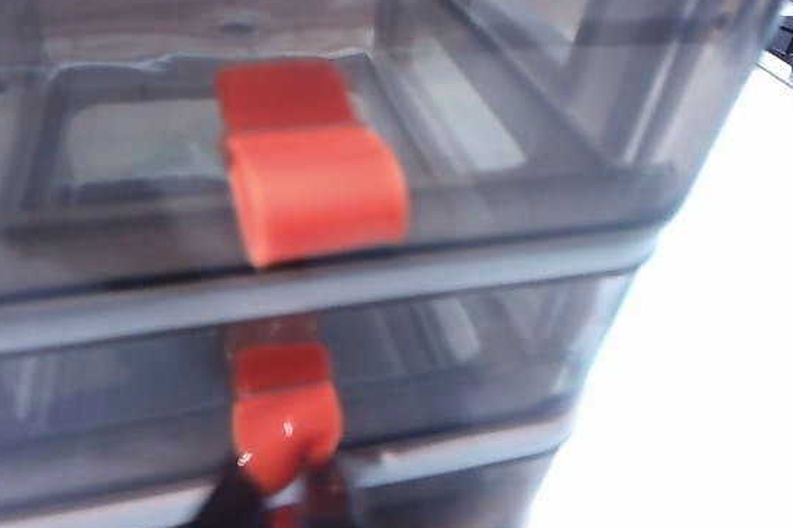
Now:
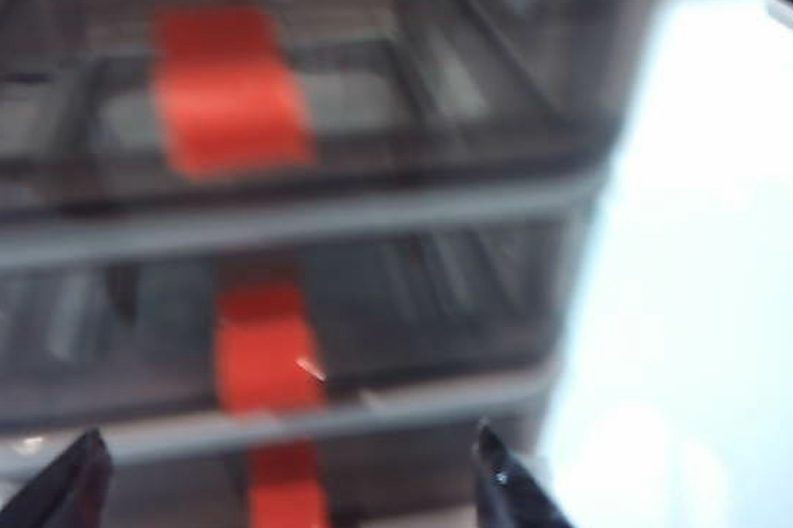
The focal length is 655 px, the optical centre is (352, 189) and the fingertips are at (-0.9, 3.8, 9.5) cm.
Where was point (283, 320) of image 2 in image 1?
[311, 388]
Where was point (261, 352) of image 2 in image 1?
[290, 428]
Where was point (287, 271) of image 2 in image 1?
[307, 331]
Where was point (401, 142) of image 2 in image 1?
[451, 201]
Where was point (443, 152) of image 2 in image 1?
[502, 213]
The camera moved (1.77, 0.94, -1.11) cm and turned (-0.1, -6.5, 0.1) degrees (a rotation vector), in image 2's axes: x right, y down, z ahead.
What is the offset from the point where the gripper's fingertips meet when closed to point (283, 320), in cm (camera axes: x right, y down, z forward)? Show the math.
Same point in image 1: (311, 388)
Lens distortion: small
Corrected for the turn = (311, 388) rotated by (0.1, 6.5, -0.1) degrees = (386, 387)
Shift in x = 386 − 283 = 103 px
Pixels from centre = 386 − 352 = 34 px
Depth = (focal length × move right − pixels from centre × move ahead) / shift = (655 × 1.77 − 34 × (-1.11)) / 103 = (1159.35 − (-37.74)) / 103 = 1197.09 / 103 = 11.6 cm
Right of the camera = (x − centre x) × depth / focal length = (283 − 352) × 11.6 / 655 = -1.2 cm
Down from the camera = (y − centre y) × depth / focal length = (320 − 189) × 11.6 / 655 = 2.3 cm
From the fingertips = (right, down, depth) − fingertips = (-1.2, 2.3, 11.6) − (-0.9, 3.8, 9.5) = (-0.3, -1.5, 2.1) cm
Would closing now pinch that exact spot? no
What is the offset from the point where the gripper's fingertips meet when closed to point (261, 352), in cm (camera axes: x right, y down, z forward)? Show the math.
Same point in image 1: (290, 428)
Lens distortion: small
Corrected for the turn = (290, 428) rotated by (0.1, 6.5, -0.1) degrees = (365, 426)
Shift in x = 365 − 261 = 104 px
Pixels from centre = 365 − 352 = 13 px
Depth = (focal length × move right − pixels from centre × move ahead) / shift = (655 × 1.77 − 13 × (-1.11)) / 104 = (1159.35 − (-14.43)) / 104 = 1173.78 / 104 = 11.3 cm
Right of the camera = (x − centre x) × depth / focal length = (261 − 352) × 11.3 / 655 = -1.6 cm
Down from the camera = (y − centre y) × depth / focal length = (352 − 189) × 11.3 / 655 = 2.8 cm
From the fingertips = (right, down, depth) − fingertips = (-1.6, 2.8, 11.3) − (-0.9, 3.8, 9.5) = (-0.7, -1.0, 1.8) cm
Would closing now pinch that exact spot? no
